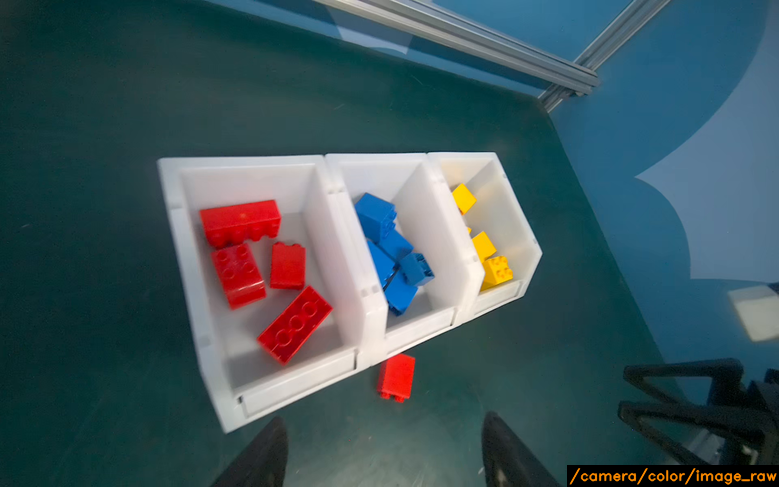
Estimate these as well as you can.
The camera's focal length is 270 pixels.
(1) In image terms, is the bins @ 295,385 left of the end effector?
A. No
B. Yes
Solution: B. Yes
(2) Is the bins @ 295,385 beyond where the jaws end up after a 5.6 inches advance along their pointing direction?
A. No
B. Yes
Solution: A. No
